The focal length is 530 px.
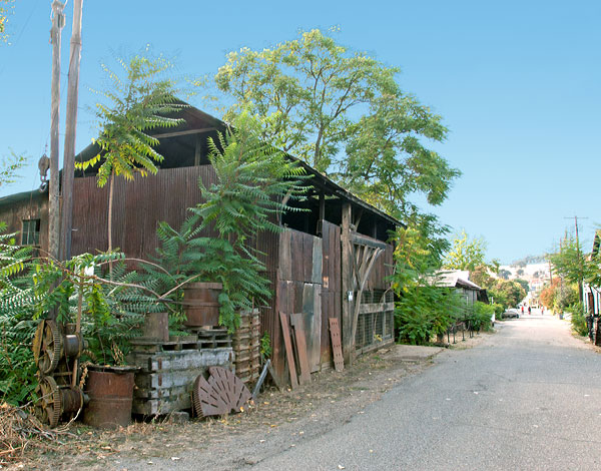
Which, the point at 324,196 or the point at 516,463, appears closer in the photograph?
the point at 516,463

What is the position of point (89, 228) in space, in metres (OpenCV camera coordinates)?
(-4.99, -0.15, 12.44)

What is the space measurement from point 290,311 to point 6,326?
223 inches

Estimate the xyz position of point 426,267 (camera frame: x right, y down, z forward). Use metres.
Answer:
(4.94, 1.24, 20.64)

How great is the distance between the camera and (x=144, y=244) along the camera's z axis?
11.6 m

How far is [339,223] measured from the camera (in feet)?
61.8

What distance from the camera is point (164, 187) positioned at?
11586mm

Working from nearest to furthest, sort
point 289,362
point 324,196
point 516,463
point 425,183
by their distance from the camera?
1. point 516,463
2. point 289,362
3. point 324,196
4. point 425,183

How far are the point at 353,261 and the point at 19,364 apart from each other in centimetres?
986

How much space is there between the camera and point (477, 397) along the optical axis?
9.66m

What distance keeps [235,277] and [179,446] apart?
11.2 feet

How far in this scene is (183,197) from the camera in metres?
11.3

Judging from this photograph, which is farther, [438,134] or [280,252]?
[438,134]

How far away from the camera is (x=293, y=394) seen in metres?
10.3

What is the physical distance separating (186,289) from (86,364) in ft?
6.53

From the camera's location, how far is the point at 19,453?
565cm

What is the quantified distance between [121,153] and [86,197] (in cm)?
368

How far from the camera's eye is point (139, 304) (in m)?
8.10

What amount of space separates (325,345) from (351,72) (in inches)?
842

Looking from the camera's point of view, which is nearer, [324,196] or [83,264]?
[83,264]

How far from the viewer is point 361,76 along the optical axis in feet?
99.5

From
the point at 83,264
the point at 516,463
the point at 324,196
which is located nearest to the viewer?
the point at 516,463

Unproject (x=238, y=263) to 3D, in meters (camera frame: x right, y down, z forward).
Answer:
(-1.10, 0.49, 9.38)
